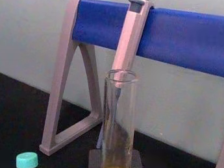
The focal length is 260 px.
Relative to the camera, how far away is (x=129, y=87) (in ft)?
0.38

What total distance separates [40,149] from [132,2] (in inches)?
12.06

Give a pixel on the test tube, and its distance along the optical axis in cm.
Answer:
[116,135], 12.6 cm

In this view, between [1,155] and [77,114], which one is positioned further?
[77,114]

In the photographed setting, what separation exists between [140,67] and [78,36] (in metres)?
0.15

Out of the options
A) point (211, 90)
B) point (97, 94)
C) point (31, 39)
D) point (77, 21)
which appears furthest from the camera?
point (31, 39)

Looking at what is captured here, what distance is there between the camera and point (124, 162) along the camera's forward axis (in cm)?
13.3

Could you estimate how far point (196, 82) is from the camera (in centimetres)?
45.2

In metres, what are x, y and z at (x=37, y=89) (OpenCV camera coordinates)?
(-0.208, 0.014, 0.705)

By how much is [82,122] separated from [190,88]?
0.23 metres

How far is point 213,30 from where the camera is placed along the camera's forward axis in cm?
29.7

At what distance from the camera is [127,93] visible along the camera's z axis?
11.7 cm

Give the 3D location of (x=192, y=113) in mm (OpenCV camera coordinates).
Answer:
(145, 53, 473)

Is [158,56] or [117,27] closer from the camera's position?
[158,56]

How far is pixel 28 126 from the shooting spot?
537 millimetres

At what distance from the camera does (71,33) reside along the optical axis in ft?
1.35

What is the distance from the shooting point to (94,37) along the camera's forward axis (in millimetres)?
391

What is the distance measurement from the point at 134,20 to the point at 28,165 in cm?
20.7
